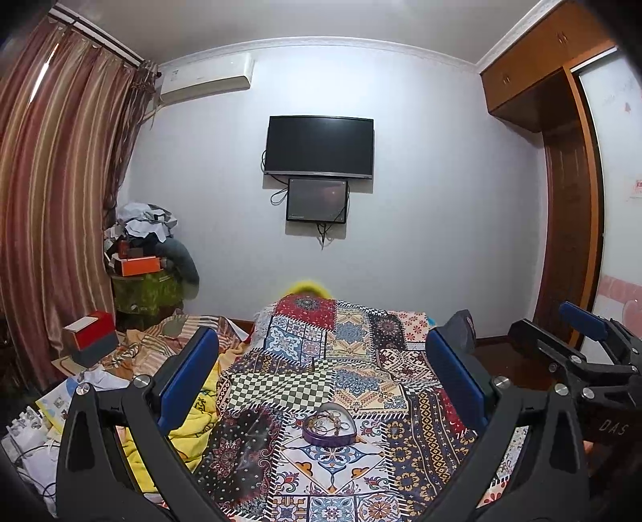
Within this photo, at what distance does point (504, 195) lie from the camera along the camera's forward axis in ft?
5.20

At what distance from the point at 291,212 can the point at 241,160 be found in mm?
564

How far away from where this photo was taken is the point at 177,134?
1.60 m

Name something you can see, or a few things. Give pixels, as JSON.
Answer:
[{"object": "bed", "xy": [361, 361]}]

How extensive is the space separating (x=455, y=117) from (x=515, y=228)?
1047 mm

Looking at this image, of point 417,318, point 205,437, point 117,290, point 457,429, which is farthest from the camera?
point 117,290

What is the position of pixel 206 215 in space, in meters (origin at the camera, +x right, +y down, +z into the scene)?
(-0.862, -0.320, 1.684)

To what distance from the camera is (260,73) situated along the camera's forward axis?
4.949 feet

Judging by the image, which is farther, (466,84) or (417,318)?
(466,84)

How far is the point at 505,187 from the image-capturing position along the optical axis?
1.58 m

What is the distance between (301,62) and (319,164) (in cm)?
94.6

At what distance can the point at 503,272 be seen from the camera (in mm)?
1674

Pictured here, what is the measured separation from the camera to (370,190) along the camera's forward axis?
5.352 ft

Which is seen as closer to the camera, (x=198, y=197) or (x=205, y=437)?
(x=205, y=437)

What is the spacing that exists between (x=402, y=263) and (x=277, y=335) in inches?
46.21

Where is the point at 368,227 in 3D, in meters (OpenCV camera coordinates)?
(0.315, -0.217, 1.667)

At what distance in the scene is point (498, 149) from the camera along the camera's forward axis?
153.6 cm

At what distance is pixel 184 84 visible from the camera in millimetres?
1389
